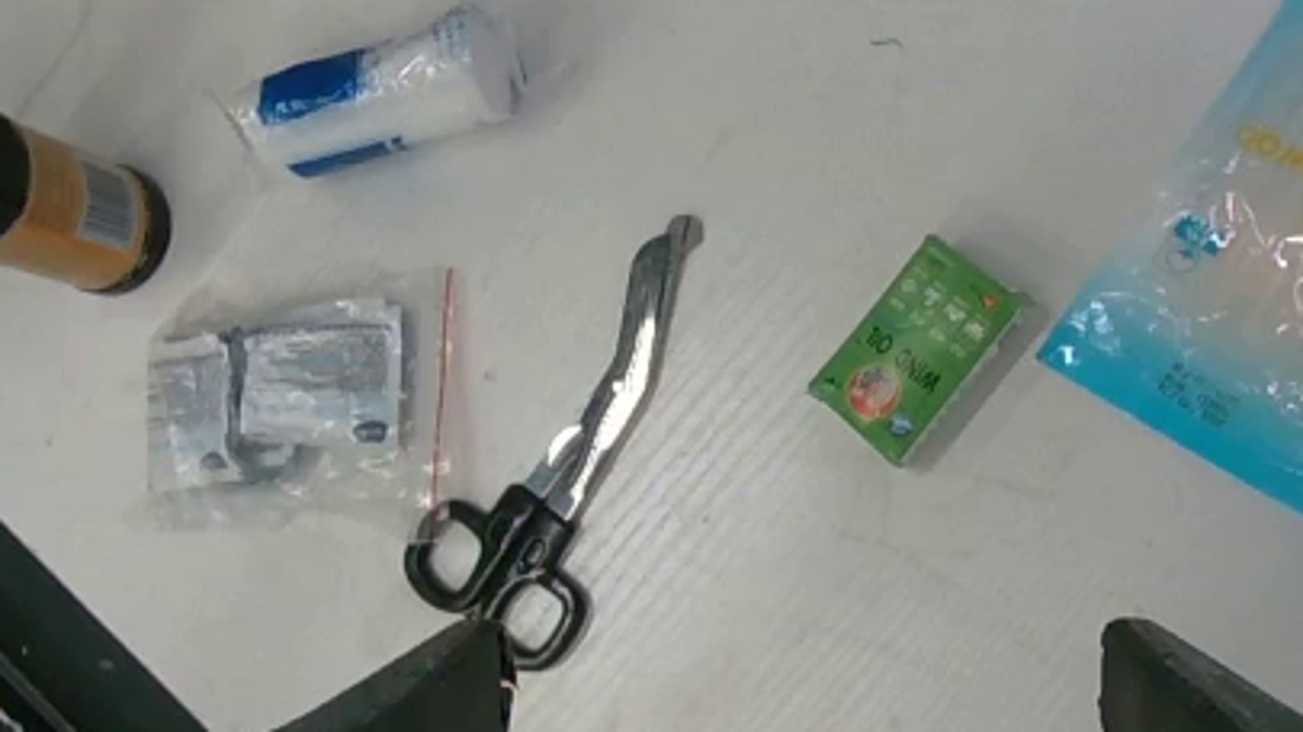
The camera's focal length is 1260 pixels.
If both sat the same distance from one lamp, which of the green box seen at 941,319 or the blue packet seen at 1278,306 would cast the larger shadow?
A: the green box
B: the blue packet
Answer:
B
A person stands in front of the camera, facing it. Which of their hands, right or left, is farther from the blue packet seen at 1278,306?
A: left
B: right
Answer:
B
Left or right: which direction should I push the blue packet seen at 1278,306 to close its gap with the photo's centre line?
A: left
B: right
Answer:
A
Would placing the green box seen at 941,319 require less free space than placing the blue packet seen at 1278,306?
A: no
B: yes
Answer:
B
